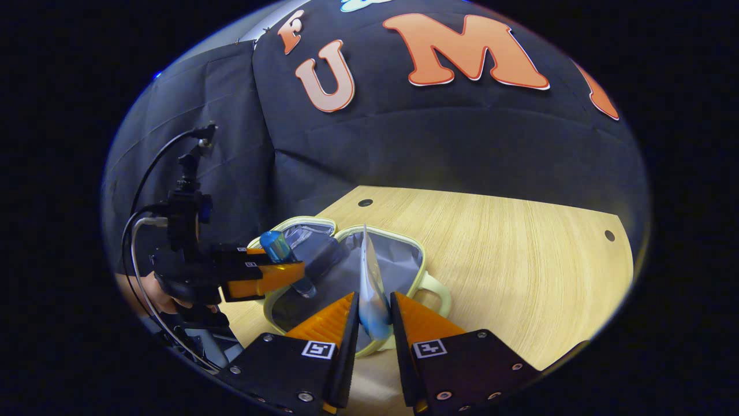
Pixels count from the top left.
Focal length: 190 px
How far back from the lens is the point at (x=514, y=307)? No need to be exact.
8 in
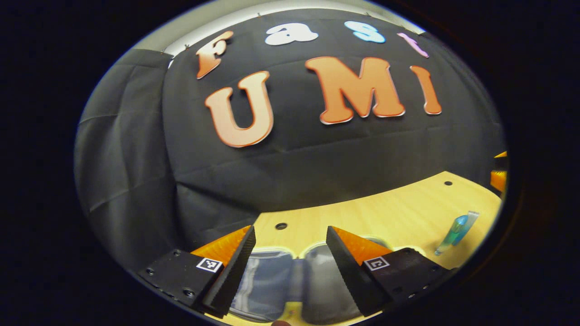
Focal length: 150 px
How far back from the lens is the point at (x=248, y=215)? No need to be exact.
28 in
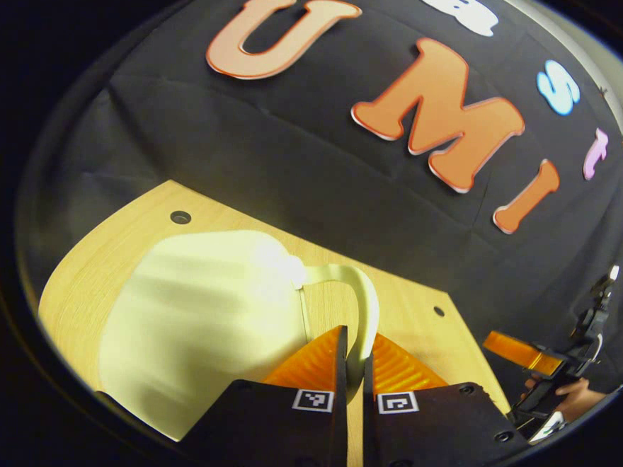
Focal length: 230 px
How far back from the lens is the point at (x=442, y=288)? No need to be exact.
33 in
